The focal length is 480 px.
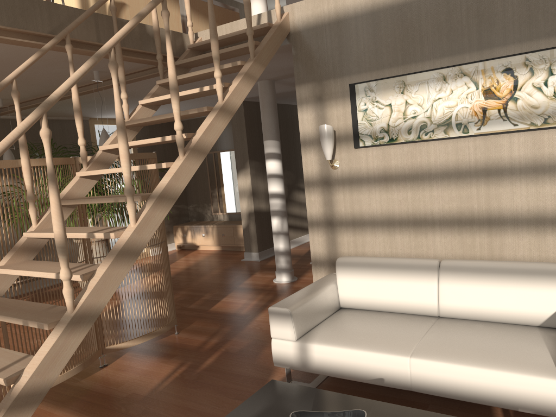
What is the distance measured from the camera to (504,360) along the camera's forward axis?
2375 mm

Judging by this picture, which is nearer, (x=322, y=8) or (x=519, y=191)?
(x=519, y=191)

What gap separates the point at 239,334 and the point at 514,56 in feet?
9.81

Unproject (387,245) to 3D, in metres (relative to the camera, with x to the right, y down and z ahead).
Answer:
(0.84, 0.28, 3.69)

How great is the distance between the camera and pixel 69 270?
2.21m

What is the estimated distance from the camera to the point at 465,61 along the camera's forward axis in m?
3.22

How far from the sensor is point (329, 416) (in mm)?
2075

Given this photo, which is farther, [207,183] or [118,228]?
[207,183]

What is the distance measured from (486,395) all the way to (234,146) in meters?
5.43

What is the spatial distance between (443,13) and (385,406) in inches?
99.7

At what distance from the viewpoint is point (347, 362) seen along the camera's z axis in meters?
2.74

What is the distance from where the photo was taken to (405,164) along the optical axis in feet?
11.6

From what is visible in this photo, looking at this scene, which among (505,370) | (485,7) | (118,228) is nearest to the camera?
(505,370)

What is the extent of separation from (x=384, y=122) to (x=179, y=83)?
5.52 ft

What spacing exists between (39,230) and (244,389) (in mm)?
1652

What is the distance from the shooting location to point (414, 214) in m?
3.55

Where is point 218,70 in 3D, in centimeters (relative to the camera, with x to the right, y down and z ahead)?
(-39, -90, 315)

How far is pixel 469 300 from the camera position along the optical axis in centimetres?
293

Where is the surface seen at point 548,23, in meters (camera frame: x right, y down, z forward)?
(1.65, -1.13, 2.94)

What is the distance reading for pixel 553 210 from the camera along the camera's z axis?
3.06 meters

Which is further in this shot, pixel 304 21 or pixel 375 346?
pixel 304 21

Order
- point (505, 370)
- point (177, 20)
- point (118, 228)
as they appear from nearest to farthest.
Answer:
1. point (505, 370)
2. point (118, 228)
3. point (177, 20)

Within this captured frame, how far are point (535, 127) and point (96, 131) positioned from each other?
21.3 feet
